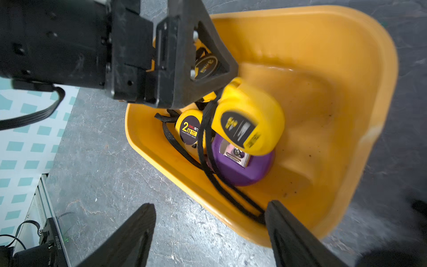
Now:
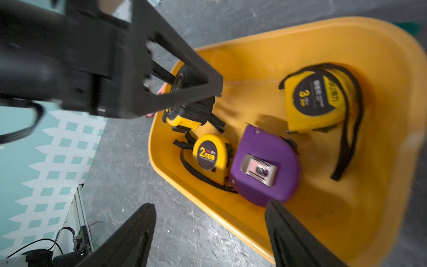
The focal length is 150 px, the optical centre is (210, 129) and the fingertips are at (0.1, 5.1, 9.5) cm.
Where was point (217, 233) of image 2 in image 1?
[195, 217]
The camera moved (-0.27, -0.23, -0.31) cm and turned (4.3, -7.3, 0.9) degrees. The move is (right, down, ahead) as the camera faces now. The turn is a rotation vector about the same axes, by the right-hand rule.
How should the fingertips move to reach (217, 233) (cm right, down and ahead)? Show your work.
Same point in image 1: (195, 217)
Lens distortion: small
Without the rotation = (195, 217) rotated by (-4.3, 7.3, -0.9) degrees = (215, 233)
Disparity in x = 215 - 217 = -2 px, too small to triangulate
Depth by eye ≈ 19.4 cm
Right of the camera ≈ 0.9 cm
Down from the camera ≈ 12.6 cm
Offset = (right, down, depth) - fingertips = (0.9, 12.6, 19.4) - (0.1, 5.1, 9.5) = (0.8, 7.5, 9.9) cm
Between the fingers? no
